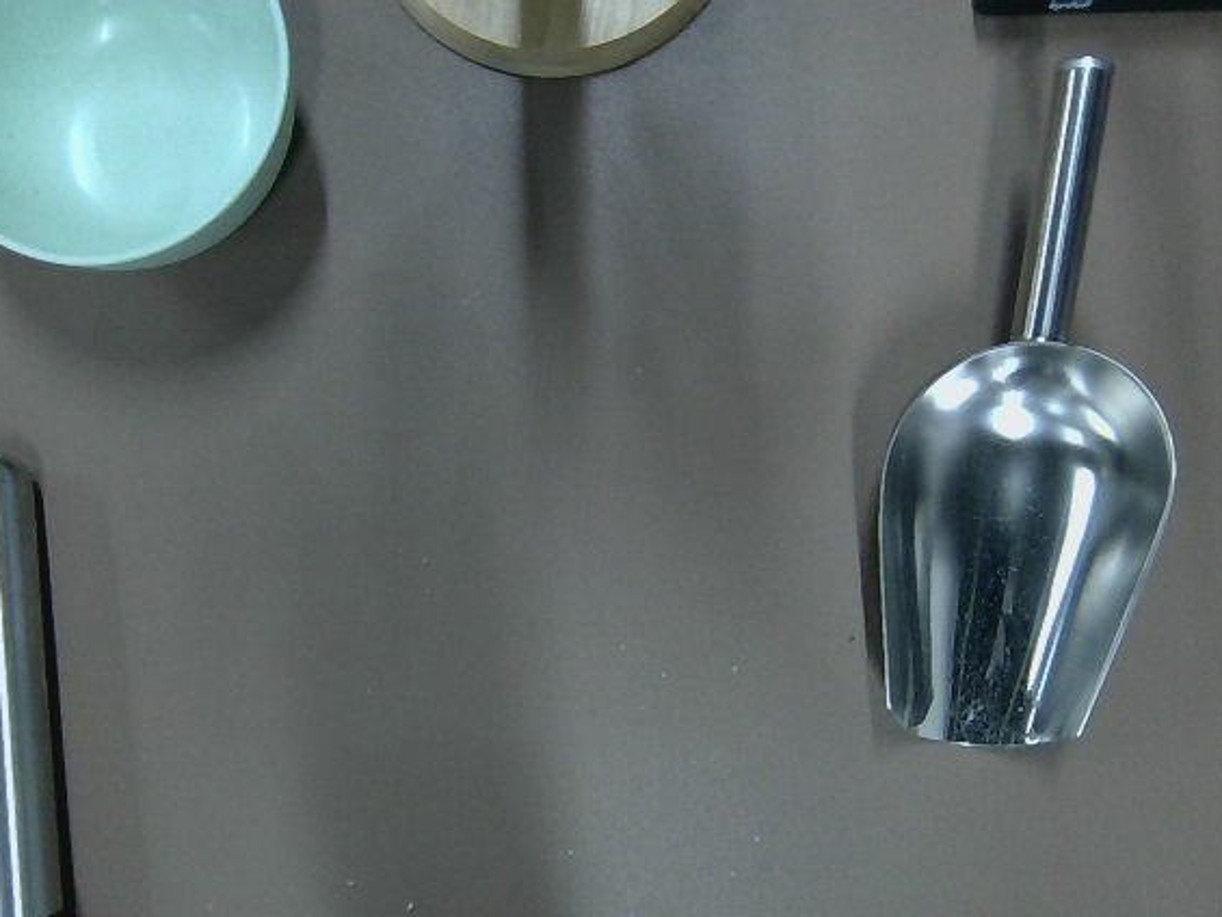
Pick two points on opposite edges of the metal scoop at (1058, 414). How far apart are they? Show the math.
Actual size ≈ 7.9 cm
Opposite edges: (945, 374), (1173, 455)
Apparent size = √((1173 - 945)² + (455 - 374)²) = 242 px
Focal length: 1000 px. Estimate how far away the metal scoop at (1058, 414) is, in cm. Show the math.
Depth = focal length · actual size / apparent size = 1000 · 7.9 / 242 = 32.6 cm
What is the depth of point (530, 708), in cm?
38.0
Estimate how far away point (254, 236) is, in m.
0.39
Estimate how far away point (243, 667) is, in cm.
38.6
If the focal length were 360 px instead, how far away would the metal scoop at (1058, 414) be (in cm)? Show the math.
Depth = focal length · actual size / apparent size = 360 · 7.9 / 242 = 11.8 cm
